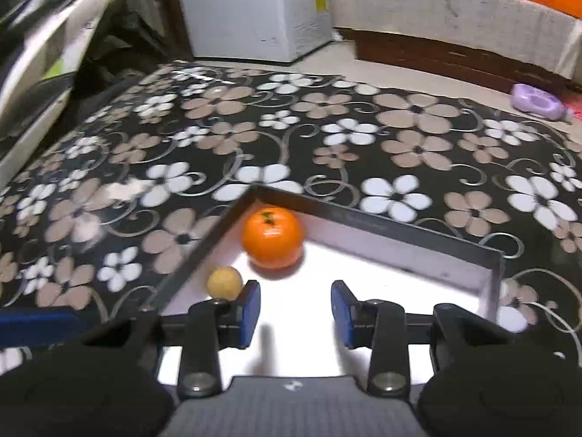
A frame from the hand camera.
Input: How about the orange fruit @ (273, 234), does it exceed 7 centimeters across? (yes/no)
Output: No.
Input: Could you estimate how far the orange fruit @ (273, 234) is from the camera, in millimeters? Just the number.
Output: 206
